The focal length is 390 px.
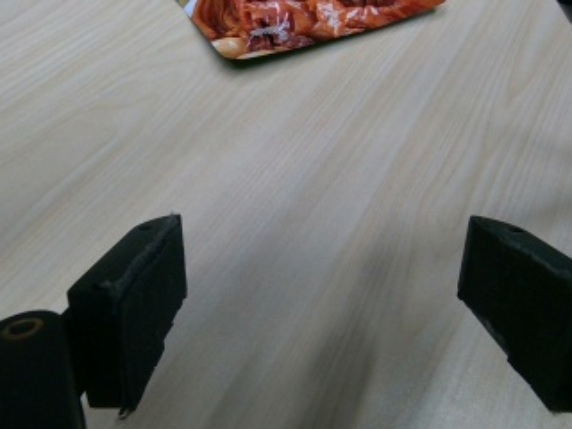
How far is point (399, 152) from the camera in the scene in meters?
0.19

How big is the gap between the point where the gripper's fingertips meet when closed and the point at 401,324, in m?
0.06

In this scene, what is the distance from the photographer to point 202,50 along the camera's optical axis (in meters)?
0.23

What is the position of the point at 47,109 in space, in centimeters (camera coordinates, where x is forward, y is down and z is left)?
(19.9, -5.4, 12.2)

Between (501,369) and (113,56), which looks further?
(113,56)

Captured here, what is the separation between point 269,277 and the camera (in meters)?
0.15

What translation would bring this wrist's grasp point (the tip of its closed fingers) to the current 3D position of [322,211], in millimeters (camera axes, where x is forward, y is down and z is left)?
(57, -9, -5)

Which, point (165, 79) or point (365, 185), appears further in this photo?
point (165, 79)

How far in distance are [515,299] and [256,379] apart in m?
0.09

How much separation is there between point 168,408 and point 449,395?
9.5cm

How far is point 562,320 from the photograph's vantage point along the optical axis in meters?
0.07

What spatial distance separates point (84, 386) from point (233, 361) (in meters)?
0.07

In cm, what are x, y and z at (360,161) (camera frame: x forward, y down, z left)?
(18.7, -2.5, -3.6)

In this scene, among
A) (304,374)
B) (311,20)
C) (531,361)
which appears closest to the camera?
(531,361)

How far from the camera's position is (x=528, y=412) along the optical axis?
0.13m

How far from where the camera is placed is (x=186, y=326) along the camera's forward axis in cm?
14.2

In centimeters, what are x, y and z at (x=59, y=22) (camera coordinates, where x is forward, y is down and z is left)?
(23.9, -11.9, 14.0)

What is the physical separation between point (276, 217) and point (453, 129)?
106 millimetres

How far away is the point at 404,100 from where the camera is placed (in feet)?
0.69

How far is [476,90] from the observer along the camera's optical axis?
218 millimetres

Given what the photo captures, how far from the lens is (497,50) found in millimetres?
238

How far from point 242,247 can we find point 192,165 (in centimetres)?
5.0

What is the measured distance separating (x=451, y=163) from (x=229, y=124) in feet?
0.36

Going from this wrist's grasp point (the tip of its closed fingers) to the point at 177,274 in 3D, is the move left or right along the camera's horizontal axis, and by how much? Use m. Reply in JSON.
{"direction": "left", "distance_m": 0.036}

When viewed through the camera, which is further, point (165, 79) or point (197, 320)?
point (165, 79)

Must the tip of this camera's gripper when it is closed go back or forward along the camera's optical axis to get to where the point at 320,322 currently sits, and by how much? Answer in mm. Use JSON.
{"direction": "forward", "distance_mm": 31}

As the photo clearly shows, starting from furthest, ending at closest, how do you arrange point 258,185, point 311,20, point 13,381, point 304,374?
point 311,20
point 258,185
point 304,374
point 13,381
